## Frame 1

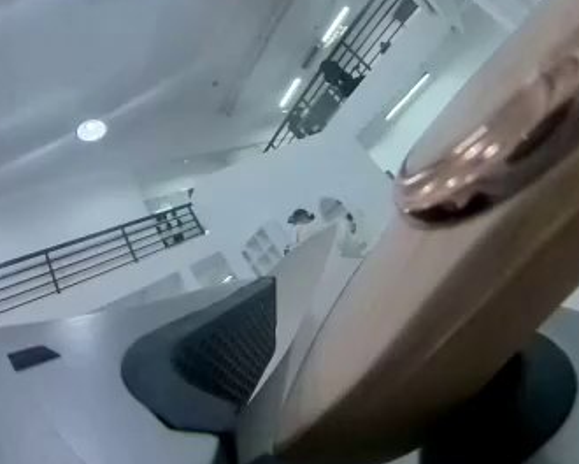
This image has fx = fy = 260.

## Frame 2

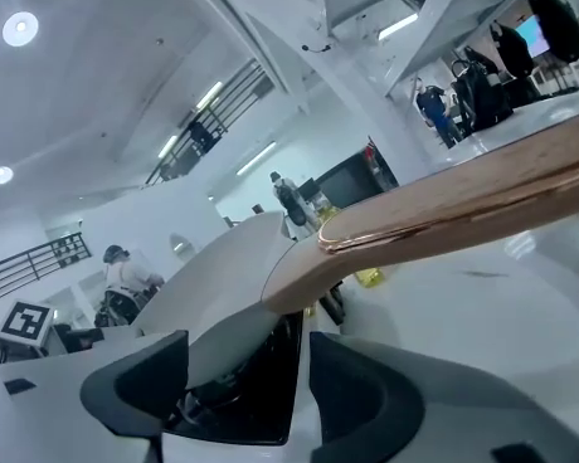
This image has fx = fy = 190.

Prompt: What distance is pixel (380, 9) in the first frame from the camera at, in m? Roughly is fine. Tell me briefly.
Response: 3.2 metres or so.

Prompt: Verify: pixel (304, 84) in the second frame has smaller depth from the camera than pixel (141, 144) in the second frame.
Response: yep

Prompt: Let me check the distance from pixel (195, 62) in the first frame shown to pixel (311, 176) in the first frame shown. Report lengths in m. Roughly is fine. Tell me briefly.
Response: Best guess: 4.4 metres.

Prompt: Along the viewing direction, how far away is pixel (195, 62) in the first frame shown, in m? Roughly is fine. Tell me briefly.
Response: Roughly 5.3 metres.

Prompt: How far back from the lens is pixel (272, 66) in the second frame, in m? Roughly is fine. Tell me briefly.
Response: About 2.3 metres from the camera.

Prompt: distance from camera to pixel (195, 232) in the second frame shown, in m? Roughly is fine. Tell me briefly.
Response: 2.5 metres, roughly.

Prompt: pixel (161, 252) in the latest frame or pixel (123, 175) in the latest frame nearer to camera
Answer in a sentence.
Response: I'd say pixel (161, 252) in the latest frame.

